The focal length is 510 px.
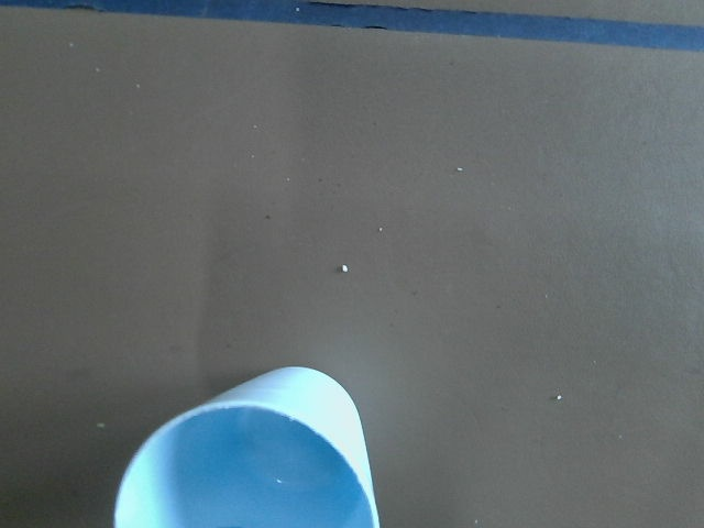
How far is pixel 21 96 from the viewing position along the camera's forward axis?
0.233 meters

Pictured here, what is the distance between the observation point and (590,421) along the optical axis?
220 mm

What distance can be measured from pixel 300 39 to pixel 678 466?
0.248 metres

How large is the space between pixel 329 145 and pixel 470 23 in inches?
3.11

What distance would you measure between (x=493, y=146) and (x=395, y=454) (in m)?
0.142

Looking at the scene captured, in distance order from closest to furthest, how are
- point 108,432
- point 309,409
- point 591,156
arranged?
point 309,409 < point 591,156 < point 108,432

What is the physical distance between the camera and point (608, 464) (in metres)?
0.221

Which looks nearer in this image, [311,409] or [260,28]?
[311,409]

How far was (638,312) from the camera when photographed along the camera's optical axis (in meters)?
0.217

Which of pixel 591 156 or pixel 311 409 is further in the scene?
pixel 591 156

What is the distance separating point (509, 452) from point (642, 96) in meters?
0.163

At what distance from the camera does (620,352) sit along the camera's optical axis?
0.218 metres

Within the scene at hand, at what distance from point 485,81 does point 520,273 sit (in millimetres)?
84

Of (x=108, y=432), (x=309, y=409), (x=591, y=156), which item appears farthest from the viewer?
(x=108, y=432)

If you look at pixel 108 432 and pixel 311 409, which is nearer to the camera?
pixel 311 409

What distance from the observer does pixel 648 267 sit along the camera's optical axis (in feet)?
0.709

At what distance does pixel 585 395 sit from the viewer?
220 mm

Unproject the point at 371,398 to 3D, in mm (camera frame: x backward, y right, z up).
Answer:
(-227, 8, -61)

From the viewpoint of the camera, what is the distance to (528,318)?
8.68 inches

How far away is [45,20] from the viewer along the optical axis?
0.756ft

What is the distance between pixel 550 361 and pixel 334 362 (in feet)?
0.308

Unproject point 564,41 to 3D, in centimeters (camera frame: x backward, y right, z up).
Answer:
(-21.5, 8.9, 9.4)

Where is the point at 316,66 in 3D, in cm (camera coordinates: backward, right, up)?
(-22.2, -1.6, 8.6)
